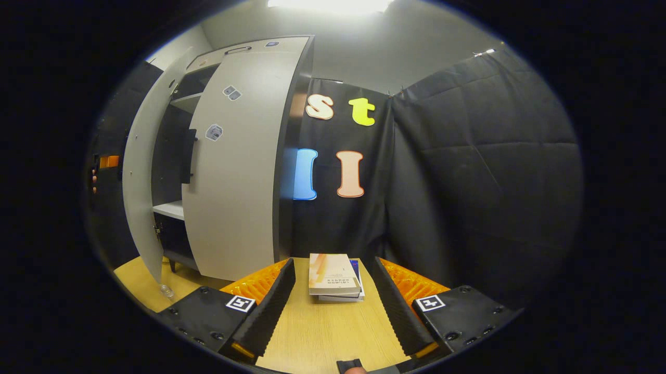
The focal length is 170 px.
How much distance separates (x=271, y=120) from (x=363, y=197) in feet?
2.609

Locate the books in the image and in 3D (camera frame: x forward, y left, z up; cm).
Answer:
[333, 275], at (53.4, -0.2, -35.4)

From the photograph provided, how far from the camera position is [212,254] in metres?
0.363

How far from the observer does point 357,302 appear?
0.474 meters

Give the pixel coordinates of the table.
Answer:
(323, 337)

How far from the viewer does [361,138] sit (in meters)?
1.031

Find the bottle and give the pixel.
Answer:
(165,291)

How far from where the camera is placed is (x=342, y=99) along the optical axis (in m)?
1.014

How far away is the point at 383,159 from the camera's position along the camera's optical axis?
1.066 metres

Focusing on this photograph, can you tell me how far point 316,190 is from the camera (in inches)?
36.58

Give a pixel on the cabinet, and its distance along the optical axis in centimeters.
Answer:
(244, 155), 35.2 centimeters

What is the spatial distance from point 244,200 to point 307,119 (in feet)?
2.524

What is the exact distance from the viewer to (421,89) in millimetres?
764

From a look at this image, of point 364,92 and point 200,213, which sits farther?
point 364,92

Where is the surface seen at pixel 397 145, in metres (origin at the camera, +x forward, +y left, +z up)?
(1.022, -0.441, 0.352)

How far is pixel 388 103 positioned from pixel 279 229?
129.0 centimetres

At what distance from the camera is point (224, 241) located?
1.208 feet

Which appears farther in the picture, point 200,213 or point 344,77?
point 344,77

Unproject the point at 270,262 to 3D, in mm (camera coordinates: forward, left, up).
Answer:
(398, 175, -226)

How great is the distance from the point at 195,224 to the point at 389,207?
3.341ft

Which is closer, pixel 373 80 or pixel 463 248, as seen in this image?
pixel 463 248
